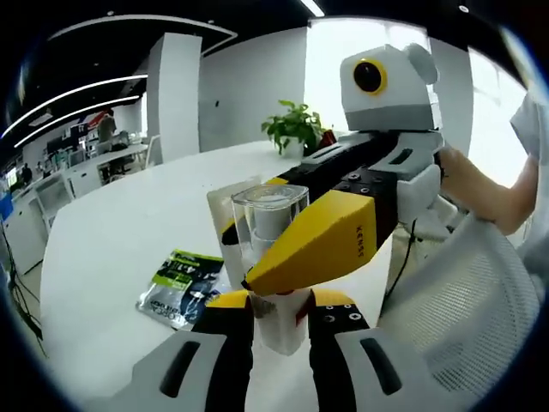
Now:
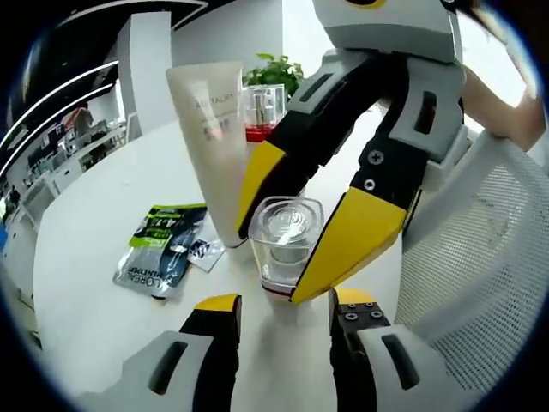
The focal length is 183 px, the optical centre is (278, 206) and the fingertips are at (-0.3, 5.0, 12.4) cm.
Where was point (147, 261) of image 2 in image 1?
[170, 299]
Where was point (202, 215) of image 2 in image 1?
[218, 268]
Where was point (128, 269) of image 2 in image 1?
[150, 300]
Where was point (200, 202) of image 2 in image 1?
[217, 256]
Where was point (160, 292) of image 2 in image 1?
[180, 326]
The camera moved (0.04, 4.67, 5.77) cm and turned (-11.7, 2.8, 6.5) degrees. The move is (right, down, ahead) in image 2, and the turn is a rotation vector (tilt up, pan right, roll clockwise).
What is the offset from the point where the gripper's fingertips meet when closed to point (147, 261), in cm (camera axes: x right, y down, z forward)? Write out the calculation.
In image 1: (170, 299)
Lens distortion: too large to triangulate
Depth by eye ≈ 17.7 cm
Right of the camera ≈ -16.3 cm
Down from the camera ≈ 6.9 cm
From the fingertips = (right, down, depth) − fingertips = (-16.3, 6.9, 17.7) − (-0.3, 5.0, 12.4) = (-16.0, 1.9, 5.3) cm
If I closed now, would that point be between the fingertips? no
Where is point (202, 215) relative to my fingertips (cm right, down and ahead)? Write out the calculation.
In image 1: (218, 268)
Lens distortion: too large to triangulate
Depth by eye ≈ 24.8 cm
Right of the camera ≈ -11.1 cm
Down from the camera ≈ 1.3 cm
From the fingertips = (right, down, depth) − fingertips = (-11.1, 1.3, 24.8) − (-0.3, 5.0, 12.4) = (-10.8, -3.7, 12.4) cm
If I closed now, would that point be between the fingertips? no
